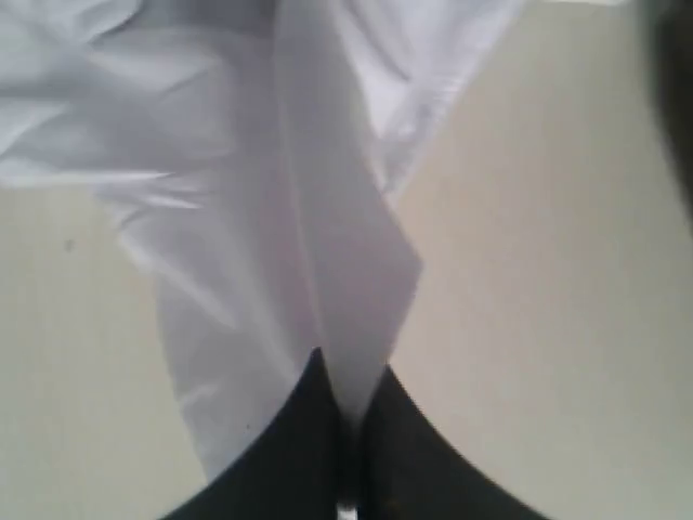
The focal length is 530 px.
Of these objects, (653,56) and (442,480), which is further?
(653,56)

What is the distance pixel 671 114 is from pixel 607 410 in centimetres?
14.6

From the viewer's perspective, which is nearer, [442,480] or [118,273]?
[442,480]

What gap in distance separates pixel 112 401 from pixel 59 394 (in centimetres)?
2.0

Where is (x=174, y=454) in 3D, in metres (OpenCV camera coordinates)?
(-0.068, 0.086, 0.215)

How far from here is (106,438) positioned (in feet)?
0.69

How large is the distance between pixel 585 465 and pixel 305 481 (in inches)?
8.62

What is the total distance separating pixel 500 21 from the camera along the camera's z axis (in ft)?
0.83

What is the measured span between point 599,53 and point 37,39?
0.24 meters

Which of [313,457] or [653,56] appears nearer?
[313,457]

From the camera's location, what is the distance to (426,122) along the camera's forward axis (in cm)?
24.0

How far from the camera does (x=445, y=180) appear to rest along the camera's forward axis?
0.24 metres

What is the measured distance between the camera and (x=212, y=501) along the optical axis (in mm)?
63

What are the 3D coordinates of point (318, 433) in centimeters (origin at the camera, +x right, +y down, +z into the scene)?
(-0.4, 3.0, 8.1)

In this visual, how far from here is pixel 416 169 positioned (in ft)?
0.78

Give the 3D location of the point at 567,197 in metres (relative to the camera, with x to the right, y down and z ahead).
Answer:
(0.104, -0.019, 0.250)

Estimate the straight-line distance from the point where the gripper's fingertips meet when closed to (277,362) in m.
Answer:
0.10

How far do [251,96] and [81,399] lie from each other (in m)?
0.14

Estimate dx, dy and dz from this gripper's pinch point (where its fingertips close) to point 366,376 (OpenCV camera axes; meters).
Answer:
(0.005, -0.006, -0.019)

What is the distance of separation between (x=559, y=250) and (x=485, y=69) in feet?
0.30

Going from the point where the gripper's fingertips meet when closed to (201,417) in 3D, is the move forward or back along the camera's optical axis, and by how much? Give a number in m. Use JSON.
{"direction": "forward", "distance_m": 0.096}

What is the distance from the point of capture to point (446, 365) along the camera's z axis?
0.24m

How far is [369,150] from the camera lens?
23.3 centimetres

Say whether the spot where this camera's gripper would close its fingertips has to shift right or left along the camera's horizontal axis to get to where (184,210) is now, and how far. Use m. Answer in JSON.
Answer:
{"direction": "left", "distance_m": 0.065}

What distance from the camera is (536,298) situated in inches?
9.63
